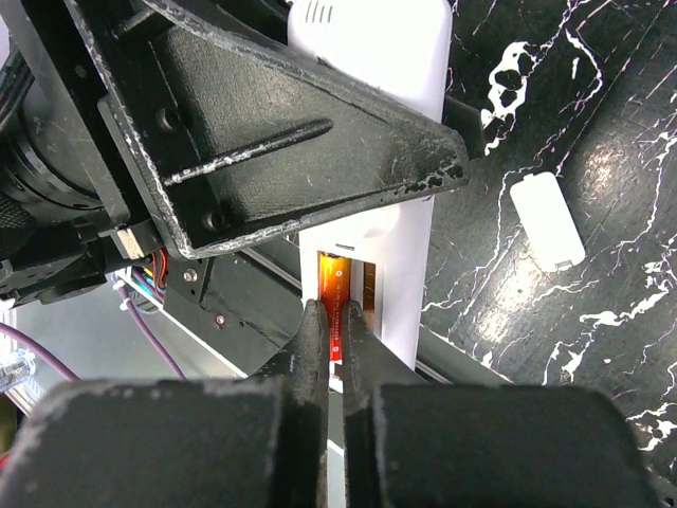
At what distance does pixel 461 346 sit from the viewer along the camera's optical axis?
316 mm

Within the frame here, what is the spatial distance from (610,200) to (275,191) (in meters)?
0.219

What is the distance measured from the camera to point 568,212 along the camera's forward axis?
25.4 centimetres

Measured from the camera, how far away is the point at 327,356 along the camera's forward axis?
0.325ft

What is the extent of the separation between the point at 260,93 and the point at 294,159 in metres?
0.019

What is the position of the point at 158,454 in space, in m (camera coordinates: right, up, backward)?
(-0.014, -0.015, -0.031)

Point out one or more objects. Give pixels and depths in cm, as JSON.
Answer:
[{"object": "orange-red battery", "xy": [336, 277], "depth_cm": 13.7}, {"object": "white remote control", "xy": [407, 265], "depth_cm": 12.6}]

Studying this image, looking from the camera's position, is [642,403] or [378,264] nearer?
[378,264]

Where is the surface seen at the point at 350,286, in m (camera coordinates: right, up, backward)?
(0.003, -0.009, -0.142)

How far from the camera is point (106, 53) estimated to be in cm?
10.3

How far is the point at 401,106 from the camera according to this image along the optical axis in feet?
0.322

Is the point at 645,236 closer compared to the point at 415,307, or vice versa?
the point at 415,307

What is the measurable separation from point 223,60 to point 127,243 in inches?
2.28

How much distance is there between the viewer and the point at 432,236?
0.303 m

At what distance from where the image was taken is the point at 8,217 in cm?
17.2

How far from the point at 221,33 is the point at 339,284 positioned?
0.259ft

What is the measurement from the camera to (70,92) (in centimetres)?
11.1

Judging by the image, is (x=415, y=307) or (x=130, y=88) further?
(x=415, y=307)
